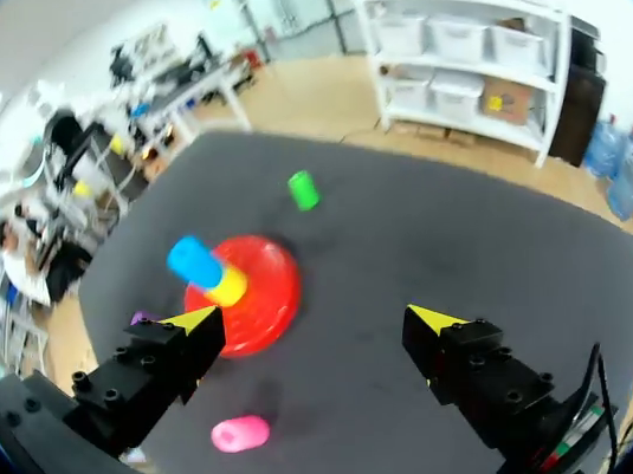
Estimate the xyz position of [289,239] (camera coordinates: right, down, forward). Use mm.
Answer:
(-40, 4, 365)

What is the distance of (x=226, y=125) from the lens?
2.336 meters

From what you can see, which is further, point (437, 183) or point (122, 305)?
point (122, 305)

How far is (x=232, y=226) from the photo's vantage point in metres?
0.416

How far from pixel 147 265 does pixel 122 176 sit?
5.077 feet

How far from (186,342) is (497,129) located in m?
1.587

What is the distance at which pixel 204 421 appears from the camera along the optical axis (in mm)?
241

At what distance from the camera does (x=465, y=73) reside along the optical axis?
3.602ft

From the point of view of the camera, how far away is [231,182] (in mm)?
488

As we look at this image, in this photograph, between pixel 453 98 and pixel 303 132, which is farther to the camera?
pixel 303 132

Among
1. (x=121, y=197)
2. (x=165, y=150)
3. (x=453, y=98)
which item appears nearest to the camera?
(x=453, y=98)

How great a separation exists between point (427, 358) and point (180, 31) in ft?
17.272

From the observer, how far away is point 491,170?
3.537ft

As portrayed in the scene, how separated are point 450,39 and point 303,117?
1398 millimetres

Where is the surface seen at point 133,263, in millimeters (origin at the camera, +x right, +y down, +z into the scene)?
(-414, 65, 454)

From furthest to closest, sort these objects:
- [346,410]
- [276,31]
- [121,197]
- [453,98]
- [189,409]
1. [276,31]
2. [121,197]
3. [453,98]
4. [189,409]
5. [346,410]

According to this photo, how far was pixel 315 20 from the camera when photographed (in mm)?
2452

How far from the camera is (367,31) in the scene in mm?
1026

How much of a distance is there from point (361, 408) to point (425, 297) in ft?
0.471

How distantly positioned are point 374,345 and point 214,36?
5.325 m

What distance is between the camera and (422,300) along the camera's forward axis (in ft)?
0.853

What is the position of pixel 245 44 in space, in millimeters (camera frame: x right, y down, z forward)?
(-1271, -3337, 3277)

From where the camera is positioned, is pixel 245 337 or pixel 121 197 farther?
pixel 121 197
